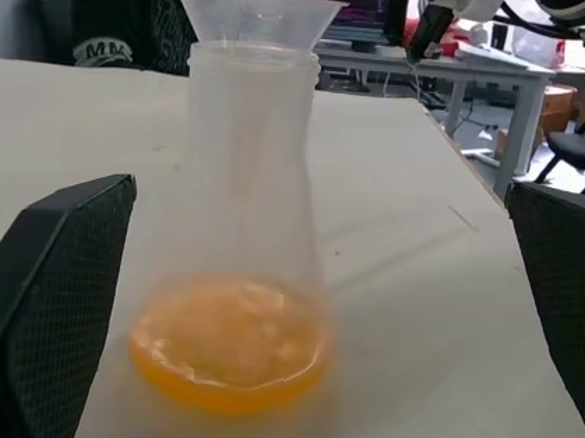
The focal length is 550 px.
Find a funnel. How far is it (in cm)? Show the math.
Location: (242, 17)
Edges: (187, 13), (329, 22)
Size in pixels = sqrt((329 - 187)^2 + (22 - 13)^2) = 142 px
Actual size: about 4.2 cm
Distance = focal length * actual size / size in pixels = 550 * 4.2 / 142 = 16.3 cm
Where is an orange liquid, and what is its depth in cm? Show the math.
Location: (229, 345)
Edges: (130, 345), (328, 345)
Size in pixels = 328 - 130 = 198 px
Actual size: about 8.0 cm
Distance = focal length * actual size / size in pixels = 550 * 8.0 / 198 = 22.2 cm
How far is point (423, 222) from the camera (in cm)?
38.1
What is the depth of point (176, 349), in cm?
21.2
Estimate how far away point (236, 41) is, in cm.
16.2
